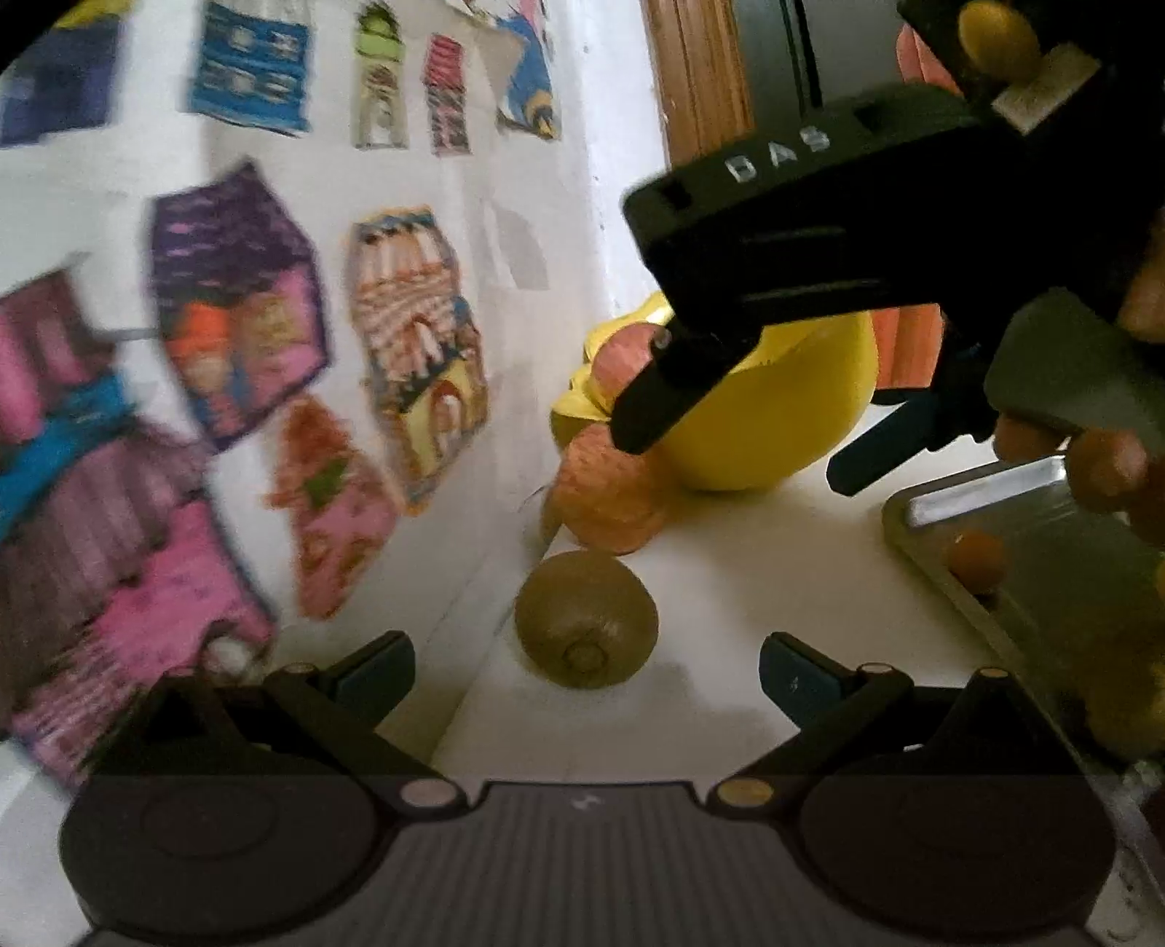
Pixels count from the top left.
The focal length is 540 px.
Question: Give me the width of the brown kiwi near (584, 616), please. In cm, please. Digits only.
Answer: 5.2

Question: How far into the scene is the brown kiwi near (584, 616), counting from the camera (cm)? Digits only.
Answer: 19.1

